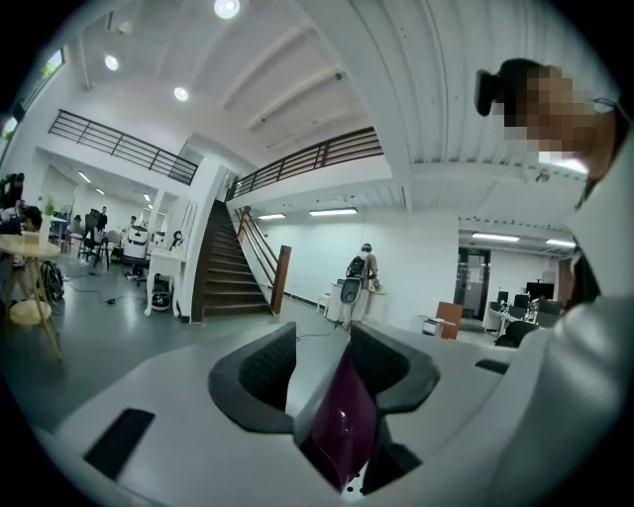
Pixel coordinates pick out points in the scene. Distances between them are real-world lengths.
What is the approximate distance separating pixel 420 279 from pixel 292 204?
3.528 m

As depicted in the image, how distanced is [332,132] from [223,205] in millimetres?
4843

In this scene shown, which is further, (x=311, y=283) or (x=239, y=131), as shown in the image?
(x=239, y=131)

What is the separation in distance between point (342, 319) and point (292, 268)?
6.837 ft

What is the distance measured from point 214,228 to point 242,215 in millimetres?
2541

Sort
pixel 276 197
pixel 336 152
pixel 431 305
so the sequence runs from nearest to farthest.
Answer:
1. pixel 431 305
2. pixel 336 152
3. pixel 276 197

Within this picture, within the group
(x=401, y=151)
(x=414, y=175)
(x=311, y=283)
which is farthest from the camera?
(x=311, y=283)

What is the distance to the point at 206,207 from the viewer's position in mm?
1514

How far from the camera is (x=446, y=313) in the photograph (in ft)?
6.516

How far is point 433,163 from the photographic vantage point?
4.992 feet

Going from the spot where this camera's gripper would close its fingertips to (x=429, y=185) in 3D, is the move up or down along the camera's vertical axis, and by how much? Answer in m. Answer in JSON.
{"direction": "up", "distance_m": 1.115}

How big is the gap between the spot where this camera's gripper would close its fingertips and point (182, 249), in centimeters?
242.4

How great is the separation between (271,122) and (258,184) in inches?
126.37

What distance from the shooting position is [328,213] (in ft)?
10.628

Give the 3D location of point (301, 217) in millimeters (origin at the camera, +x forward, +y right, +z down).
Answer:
(4370, -574, -1006)

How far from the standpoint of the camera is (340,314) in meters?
2.727

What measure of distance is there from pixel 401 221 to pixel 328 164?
1.864 meters

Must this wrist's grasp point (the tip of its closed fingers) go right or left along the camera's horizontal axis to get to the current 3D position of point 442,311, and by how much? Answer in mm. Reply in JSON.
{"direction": "right", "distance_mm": 2090}

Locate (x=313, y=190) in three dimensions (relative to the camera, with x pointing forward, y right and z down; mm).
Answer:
(2649, -136, -1121)

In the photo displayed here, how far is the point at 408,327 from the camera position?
2.393 m

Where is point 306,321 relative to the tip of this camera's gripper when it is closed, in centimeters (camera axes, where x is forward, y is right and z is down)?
(239.9, -26.3, 121.1)

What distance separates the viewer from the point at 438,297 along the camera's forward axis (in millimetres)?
2224

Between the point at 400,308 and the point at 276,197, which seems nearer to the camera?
the point at 400,308

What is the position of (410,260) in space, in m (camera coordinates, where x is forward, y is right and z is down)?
(2.614, 1.727, 0.195)

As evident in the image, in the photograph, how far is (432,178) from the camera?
1.606 metres

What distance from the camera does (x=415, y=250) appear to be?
2596 millimetres

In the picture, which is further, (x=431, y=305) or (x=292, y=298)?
(x=292, y=298)
